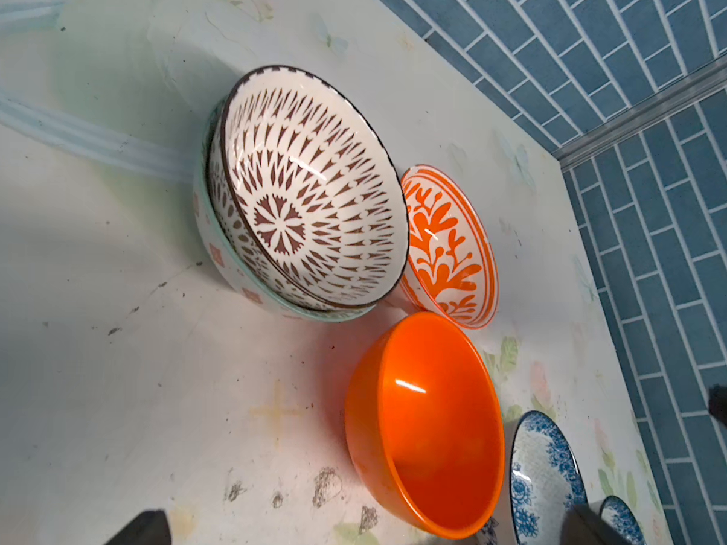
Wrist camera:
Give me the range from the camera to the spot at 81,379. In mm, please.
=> 164 millimetres
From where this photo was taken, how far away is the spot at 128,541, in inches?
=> 3.2 inches
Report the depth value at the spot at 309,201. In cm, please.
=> 24.5 centimetres
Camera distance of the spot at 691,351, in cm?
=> 64.1 centimetres
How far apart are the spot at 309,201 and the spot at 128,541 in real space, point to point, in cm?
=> 18.8 centimetres
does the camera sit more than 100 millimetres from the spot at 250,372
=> yes
